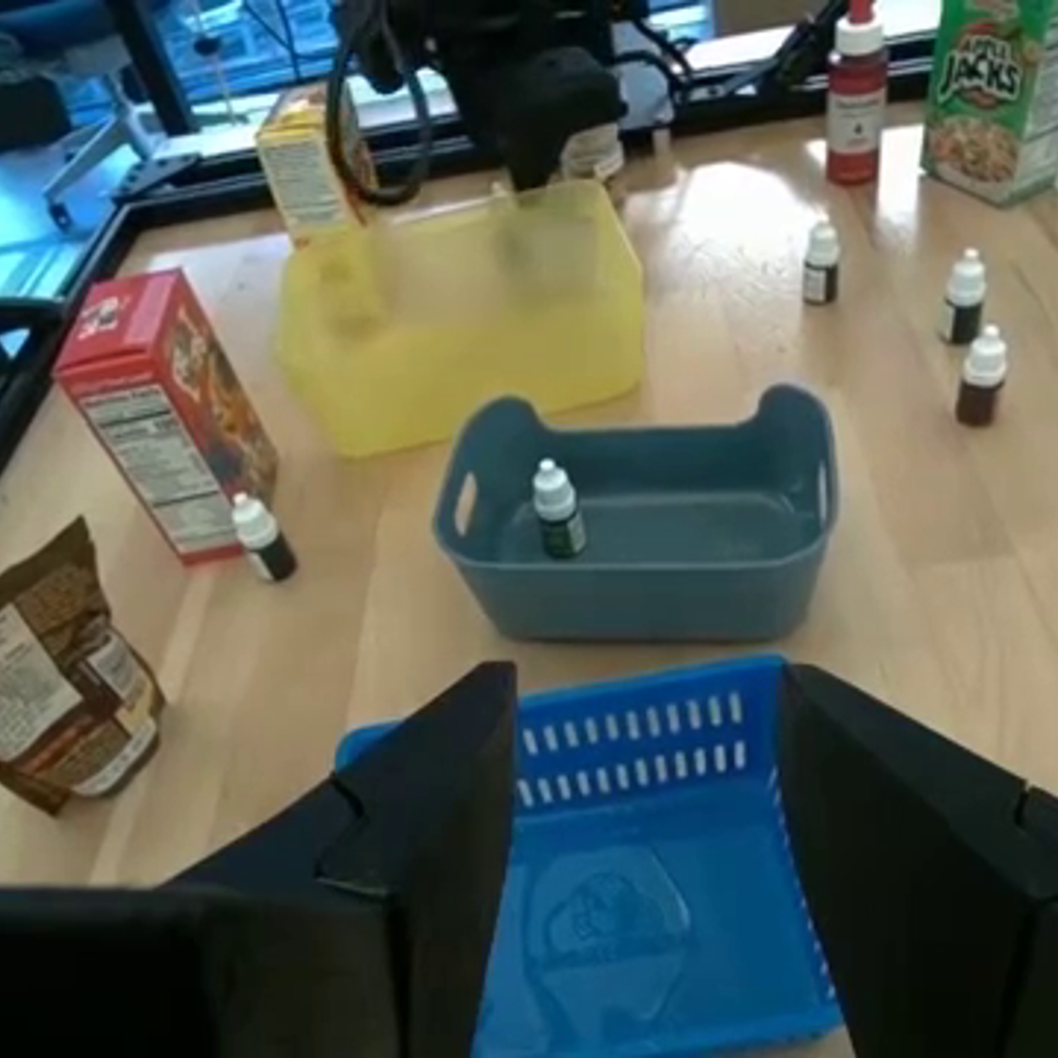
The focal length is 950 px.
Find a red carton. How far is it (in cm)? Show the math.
Pixel: (145, 371)
Edges: (100, 287), (237, 554)
Apparent span = √((237 - 100)² + (554 - 287)²) = 300 px
True span ≈ 13.6 cm
Depth = focal length · true span / apparent span = 950 · 13.6 / 300 = 43.1 cm
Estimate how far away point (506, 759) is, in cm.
9.0
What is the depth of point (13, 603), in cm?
32.2
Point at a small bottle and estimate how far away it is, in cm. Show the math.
Pixel: (257, 527)
Edges: (236, 494), (284, 579)
Apparent span = √((284 - 236)² + (579 - 494)²) = 98 px
True span ≈ 4.7 cm
Depth = focal length · true span / apparent span = 950 · 4.7 / 98 = 45.6 cm
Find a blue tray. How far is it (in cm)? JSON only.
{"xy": [653, 959], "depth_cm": 30.6}
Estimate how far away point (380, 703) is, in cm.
39.6
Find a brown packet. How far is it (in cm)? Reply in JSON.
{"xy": [22, 677], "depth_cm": 34.1}
